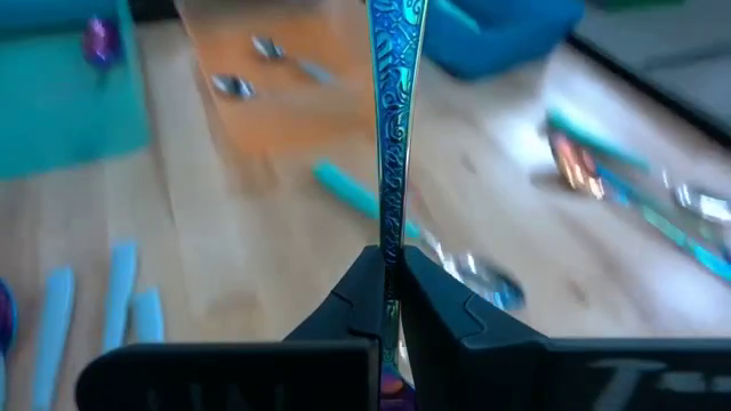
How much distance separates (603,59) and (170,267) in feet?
1.848

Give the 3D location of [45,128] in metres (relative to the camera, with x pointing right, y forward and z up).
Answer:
(-0.291, 0.334, 0.070)

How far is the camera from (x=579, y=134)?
1.252ft

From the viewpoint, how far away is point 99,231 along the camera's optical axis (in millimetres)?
278

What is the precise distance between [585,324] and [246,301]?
0.775 feet

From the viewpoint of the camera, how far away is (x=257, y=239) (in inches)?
11.21

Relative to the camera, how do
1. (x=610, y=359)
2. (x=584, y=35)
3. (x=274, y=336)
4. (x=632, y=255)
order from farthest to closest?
(x=584, y=35)
(x=632, y=255)
(x=274, y=336)
(x=610, y=359)

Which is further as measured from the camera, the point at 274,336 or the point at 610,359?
the point at 274,336

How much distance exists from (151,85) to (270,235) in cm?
24.8

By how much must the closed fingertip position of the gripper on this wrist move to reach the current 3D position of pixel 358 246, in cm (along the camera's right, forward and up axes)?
(-1.6, 17.8, -1.3)

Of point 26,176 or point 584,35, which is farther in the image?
point 584,35

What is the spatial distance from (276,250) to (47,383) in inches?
5.91

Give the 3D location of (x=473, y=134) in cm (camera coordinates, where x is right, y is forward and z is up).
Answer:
(11.2, 38.4, 7.3)

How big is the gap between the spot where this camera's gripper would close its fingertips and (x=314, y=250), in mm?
180

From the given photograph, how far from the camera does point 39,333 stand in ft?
0.742

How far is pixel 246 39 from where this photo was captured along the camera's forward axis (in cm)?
47.3

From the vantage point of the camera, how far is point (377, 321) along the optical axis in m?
0.064

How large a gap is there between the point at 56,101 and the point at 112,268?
228mm

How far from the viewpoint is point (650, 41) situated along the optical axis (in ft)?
8.044

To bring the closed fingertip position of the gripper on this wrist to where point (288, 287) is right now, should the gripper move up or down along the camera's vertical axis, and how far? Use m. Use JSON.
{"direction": "down", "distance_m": 0.039}

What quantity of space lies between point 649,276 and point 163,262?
14.49 inches

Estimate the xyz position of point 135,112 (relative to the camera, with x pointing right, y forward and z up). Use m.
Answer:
(-0.220, 0.352, 0.089)

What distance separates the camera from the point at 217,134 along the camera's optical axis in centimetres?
35.6

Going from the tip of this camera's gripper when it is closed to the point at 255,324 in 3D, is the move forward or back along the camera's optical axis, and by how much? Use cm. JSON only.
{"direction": "forward", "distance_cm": 13.3}

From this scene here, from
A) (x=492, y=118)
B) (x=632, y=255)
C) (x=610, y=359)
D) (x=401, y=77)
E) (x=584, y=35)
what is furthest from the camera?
(x=584, y=35)

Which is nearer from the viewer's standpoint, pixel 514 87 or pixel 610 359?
pixel 610 359

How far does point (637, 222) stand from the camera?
322mm
